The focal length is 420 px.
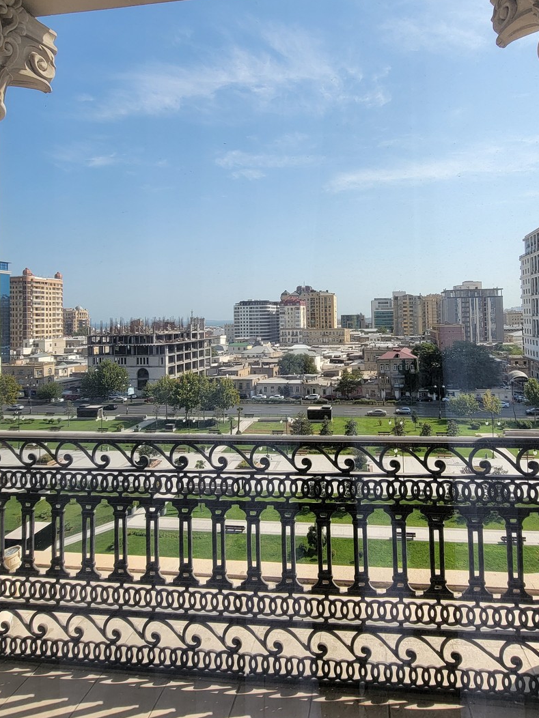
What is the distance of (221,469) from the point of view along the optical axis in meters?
2.22

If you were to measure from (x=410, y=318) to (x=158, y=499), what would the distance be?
92.7 inches

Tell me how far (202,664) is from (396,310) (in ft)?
9.00

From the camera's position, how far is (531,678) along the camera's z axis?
2.02m

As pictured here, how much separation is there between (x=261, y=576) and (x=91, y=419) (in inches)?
74.3

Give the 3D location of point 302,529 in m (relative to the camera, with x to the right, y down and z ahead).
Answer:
(0.37, 1.65, 4.39)

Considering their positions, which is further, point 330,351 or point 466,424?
point 330,351

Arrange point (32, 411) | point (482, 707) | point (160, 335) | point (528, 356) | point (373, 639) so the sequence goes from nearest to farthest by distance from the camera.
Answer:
point (482, 707) < point (373, 639) < point (528, 356) < point (32, 411) < point (160, 335)

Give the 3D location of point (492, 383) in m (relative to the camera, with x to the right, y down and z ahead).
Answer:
(1.73, 0.17, 3.13)

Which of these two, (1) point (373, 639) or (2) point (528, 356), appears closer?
(1) point (373, 639)

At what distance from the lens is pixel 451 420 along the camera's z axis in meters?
3.32

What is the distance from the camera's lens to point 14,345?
3.67 m

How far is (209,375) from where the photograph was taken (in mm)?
4067

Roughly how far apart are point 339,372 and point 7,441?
2.58 m

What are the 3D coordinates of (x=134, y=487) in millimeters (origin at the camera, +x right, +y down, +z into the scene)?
(-671, 632, 2335)

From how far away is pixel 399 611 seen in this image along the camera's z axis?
85.0 inches

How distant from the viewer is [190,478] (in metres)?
2.28

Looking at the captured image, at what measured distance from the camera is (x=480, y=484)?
1955mm

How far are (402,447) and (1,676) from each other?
2347 millimetres

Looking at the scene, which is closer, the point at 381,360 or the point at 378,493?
the point at 378,493

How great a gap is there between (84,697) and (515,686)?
6.63ft

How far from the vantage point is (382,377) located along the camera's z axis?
3.67m

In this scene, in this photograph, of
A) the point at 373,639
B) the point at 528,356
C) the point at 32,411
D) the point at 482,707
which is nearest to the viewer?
the point at 482,707
